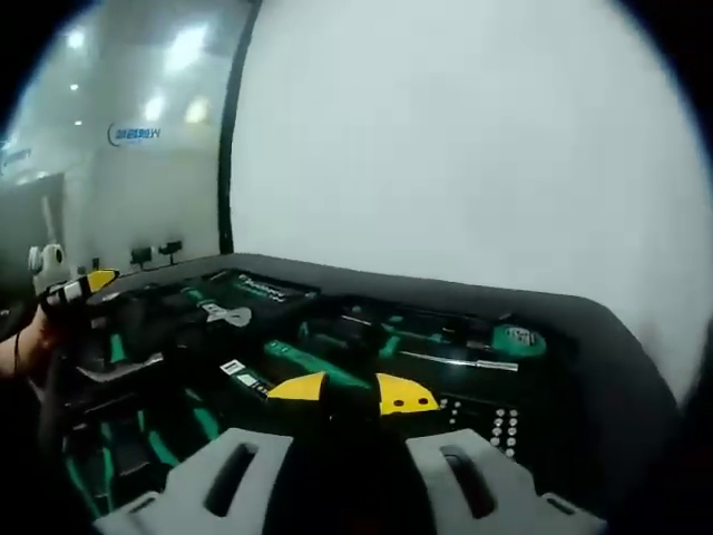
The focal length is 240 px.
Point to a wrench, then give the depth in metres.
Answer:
(228, 315), 0.239 metres

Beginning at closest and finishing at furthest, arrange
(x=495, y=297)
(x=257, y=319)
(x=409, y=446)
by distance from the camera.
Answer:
1. (x=409, y=446)
2. (x=257, y=319)
3. (x=495, y=297)

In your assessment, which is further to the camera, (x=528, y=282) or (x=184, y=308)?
(x=528, y=282)

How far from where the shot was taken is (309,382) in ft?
0.305

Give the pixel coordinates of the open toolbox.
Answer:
[579,323]

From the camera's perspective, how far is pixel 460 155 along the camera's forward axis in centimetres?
41.3

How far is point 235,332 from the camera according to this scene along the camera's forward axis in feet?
0.680

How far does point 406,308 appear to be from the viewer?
10.90 inches

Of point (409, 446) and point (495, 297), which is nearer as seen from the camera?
point (409, 446)

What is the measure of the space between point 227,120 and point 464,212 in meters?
1.045

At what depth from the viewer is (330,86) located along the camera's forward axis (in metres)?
0.538

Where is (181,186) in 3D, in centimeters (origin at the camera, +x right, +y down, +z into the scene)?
(-71.2, -33.1, 73.7)

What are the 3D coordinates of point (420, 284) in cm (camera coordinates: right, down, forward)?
(12.8, 3.4, 44.1)

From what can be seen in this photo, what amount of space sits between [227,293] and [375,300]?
0.716 feet

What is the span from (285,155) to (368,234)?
39.5 cm

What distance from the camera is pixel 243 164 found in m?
0.819

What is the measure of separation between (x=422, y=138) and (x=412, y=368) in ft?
1.545

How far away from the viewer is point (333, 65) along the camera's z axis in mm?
511

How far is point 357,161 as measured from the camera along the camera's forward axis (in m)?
0.549
